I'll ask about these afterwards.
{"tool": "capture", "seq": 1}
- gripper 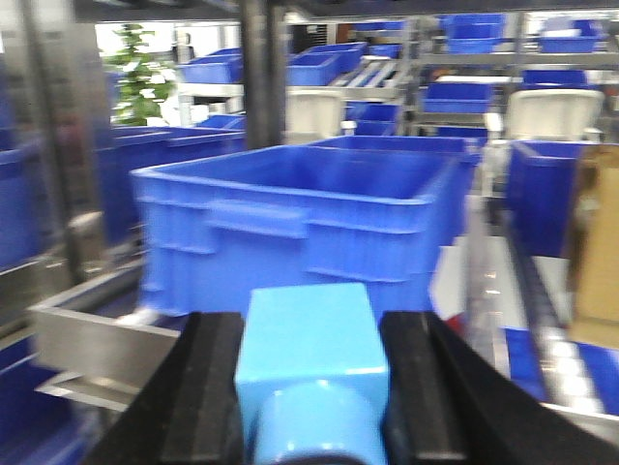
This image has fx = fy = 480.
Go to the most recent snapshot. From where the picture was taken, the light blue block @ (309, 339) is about 10.4 cm away.
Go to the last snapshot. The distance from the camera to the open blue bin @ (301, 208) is 46.1 cm.
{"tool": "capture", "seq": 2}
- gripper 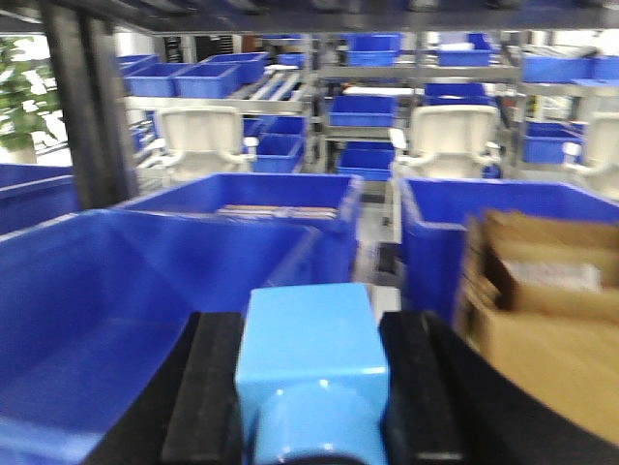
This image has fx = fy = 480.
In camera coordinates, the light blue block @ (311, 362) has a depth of 9.2 cm.
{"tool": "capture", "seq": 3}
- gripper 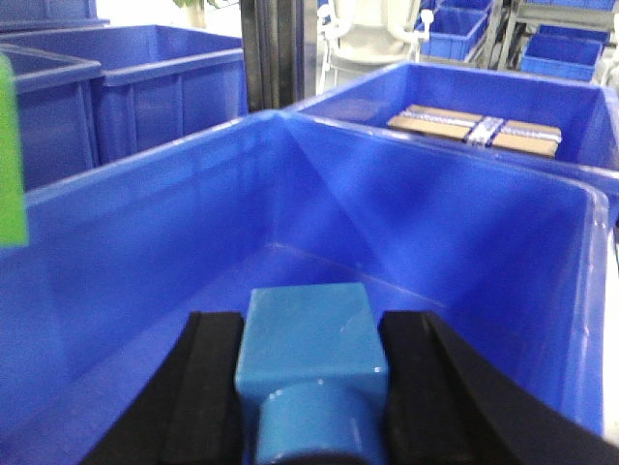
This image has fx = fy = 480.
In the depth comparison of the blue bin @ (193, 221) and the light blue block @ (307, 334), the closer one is the light blue block.
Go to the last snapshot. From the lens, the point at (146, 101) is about 65.0 cm away.
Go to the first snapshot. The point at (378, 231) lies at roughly 44.3 cm from the camera.
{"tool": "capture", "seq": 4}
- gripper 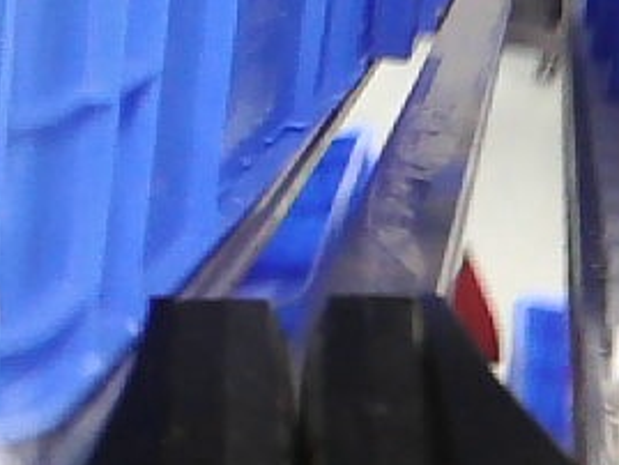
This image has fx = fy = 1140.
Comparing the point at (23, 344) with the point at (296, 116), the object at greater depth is the point at (296, 116).
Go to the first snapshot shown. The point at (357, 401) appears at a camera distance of 9.2 cm.
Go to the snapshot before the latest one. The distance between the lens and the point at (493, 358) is 41.4 cm.
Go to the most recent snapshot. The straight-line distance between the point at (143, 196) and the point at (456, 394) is 23.4 cm.
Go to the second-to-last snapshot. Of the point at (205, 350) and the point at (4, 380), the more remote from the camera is the point at (4, 380).
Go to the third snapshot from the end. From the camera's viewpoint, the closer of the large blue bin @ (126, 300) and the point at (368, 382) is the point at (368, 382).
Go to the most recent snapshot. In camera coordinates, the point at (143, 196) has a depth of 32.3 cm.
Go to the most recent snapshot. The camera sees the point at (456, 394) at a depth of 9.8 cm.
